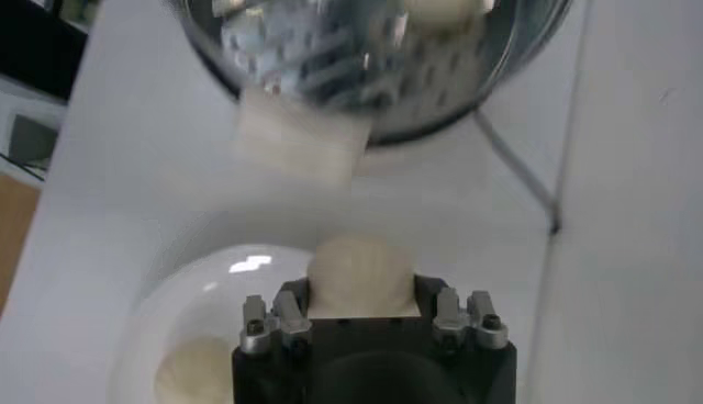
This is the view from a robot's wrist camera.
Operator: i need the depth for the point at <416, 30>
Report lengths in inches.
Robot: Its depth is about 11.6 inches.
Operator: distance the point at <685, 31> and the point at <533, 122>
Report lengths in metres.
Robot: It comes to 0.270 metres.
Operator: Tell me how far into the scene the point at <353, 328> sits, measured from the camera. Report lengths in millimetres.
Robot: Approximately 157 millimetres.
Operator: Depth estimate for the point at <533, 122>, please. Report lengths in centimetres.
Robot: It's about 46.7 centimetres away.
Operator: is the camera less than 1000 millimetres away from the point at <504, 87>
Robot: Yes
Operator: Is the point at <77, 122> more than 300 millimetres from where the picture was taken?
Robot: Yes
